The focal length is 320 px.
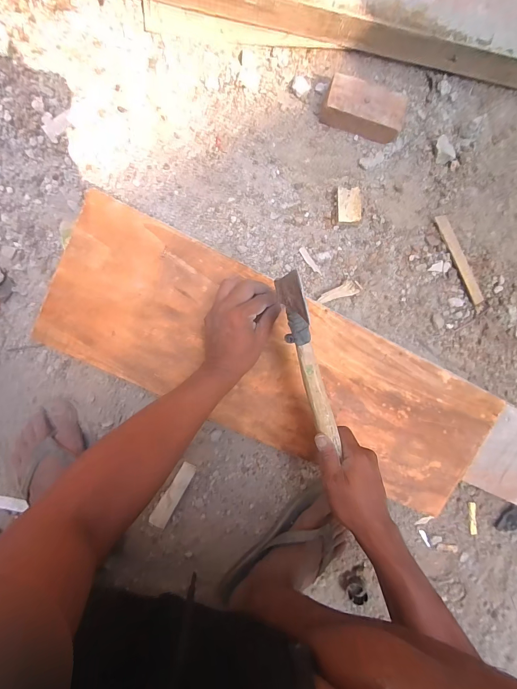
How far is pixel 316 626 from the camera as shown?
317 millimetres

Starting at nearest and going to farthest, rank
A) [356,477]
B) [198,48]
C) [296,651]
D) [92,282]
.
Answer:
[296,651], [356,477], [92,282], [198,48]

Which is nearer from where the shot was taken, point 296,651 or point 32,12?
point 296,651

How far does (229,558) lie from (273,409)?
0.844ft

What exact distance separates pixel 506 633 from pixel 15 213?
1091 millimetres

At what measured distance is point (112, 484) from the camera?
26.7 centimetres

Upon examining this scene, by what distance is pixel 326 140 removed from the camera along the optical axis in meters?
0.526

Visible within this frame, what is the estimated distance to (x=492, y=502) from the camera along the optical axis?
0.542 m

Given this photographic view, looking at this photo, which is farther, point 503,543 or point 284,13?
point 503,543

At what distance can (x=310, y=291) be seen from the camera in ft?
1.694

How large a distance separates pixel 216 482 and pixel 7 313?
0.403 metres

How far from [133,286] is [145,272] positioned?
2.5 cm

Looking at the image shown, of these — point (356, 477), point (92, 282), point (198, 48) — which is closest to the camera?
point (356, 477)

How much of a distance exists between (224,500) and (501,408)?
0.473 m

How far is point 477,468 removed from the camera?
507 millimetres

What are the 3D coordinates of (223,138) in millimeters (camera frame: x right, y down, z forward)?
(-53, -322, 515)

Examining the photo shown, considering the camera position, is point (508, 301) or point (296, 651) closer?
point (296, 651)

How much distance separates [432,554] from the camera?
0.544 m

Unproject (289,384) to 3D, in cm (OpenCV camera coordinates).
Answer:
(4.9, 6.4, 48.5)

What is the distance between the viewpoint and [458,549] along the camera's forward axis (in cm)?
54.5

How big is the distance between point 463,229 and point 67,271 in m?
0.636

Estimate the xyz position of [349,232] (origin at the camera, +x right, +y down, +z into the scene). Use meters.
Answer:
(0.153, -0.184, 0.530)

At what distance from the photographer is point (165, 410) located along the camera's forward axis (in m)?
0.335
